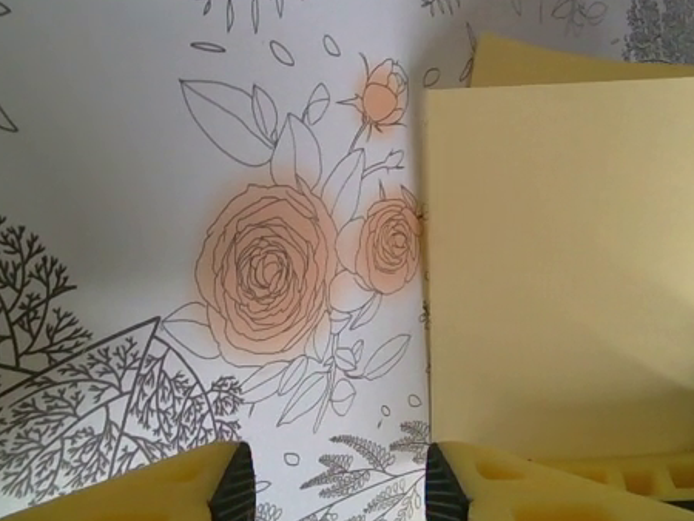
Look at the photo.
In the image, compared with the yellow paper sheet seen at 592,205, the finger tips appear lower.
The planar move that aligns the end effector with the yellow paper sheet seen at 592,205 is 66mm to the right and 15mm up.
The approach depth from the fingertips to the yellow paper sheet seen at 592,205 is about 74mm.
